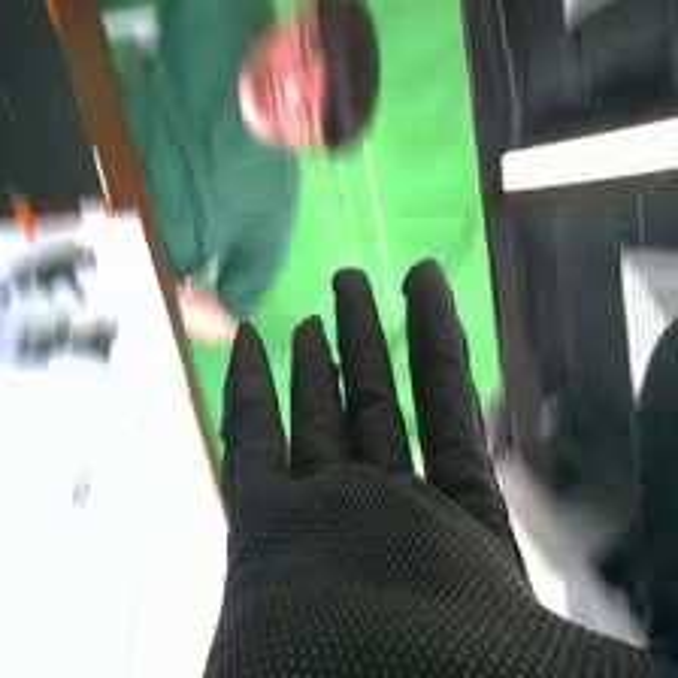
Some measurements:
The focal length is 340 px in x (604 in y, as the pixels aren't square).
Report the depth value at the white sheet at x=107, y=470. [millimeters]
260

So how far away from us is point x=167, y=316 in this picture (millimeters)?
435

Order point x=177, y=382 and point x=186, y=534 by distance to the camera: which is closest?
point x=186, y=534

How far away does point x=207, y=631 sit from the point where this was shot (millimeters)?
350

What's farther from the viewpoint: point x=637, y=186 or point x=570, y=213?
point x=570, y=213

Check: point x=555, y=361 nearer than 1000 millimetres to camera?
Nope.

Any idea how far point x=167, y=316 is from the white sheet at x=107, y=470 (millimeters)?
193

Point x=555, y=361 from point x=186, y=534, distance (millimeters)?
2527

